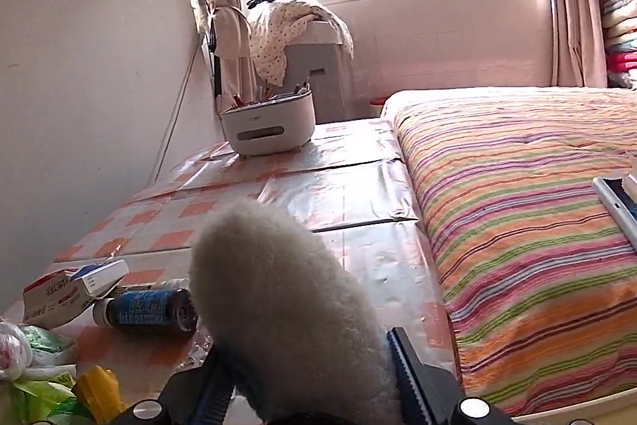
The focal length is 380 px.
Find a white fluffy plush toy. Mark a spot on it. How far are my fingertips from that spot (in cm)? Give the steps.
Where the fingertips would meet: pixel (314, 345), depth ≈ 12.9 cm
White fluffy plush toy: pixel (288, 318), depth ≈ 9.3 cm
Forward = object depth − fingertip depth = 9.3 − 12.9 = -3.6 cm
Right of the fingertips ≈ -0.7 cm
Down from the fingertips ≈ -1.7 cm
Distance = √(forward² + right² + down²) = √((-3.6)² + (-0.7)² + (-1.7)²) = 4.0 cm
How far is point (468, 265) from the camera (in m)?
0.361
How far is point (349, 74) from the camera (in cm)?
218.2
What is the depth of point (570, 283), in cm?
26.8
